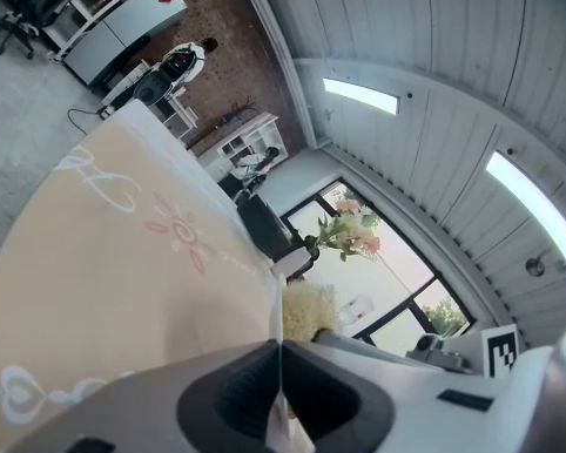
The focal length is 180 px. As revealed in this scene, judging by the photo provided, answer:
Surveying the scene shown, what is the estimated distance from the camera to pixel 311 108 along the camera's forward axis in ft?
10.71

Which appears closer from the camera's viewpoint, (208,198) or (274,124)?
(208,198)

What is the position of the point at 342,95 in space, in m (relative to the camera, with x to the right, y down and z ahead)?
(0.783, -1.778, 2.094)

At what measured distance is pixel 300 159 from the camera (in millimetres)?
3767

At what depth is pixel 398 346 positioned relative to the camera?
177.1 cm

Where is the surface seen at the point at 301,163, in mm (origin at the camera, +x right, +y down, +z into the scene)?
(382, -1334, 3699)

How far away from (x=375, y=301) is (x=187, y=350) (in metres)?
2.68

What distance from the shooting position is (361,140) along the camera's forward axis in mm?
2761

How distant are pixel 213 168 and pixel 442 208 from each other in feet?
11.40

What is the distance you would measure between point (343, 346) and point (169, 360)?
4.49 inches

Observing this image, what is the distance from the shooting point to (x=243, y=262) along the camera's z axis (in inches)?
13.24

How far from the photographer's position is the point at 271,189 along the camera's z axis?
3.54 m

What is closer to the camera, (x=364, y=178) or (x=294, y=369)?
(x=294, y=369)

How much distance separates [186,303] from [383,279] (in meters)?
2.77

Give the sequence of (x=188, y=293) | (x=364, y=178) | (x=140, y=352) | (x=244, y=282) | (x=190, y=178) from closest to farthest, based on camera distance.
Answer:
(x=140, y=352) < (x=188, y=293) < (x=244, y=282) < (x=190, y=178) < (x=364, y=178)

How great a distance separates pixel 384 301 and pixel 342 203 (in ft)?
7.75

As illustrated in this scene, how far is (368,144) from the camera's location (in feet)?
8.80

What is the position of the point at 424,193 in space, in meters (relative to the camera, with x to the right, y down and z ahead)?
(1.978, -0.528, 2.130)

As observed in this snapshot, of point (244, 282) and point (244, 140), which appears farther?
point (244, 140)

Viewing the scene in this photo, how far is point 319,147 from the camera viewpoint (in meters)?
3.68

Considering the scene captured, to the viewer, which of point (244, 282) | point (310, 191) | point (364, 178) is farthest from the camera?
point (310, 191)

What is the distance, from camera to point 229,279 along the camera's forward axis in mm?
229

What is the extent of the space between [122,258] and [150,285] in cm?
2.7
